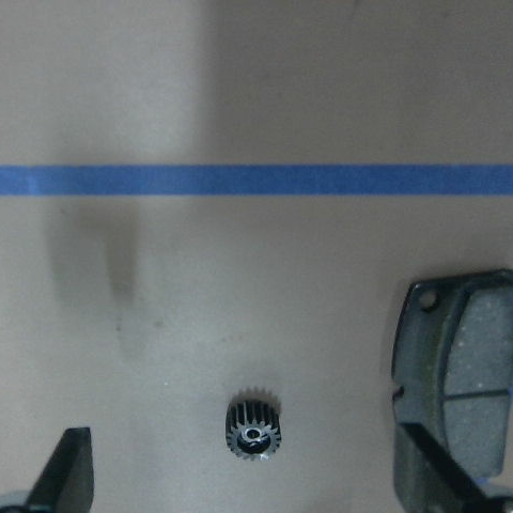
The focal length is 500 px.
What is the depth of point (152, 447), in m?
0.211
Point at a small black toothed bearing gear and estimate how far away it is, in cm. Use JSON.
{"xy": [252, 422], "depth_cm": 19.1}
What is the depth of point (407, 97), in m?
0.149
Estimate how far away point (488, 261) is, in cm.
17.0
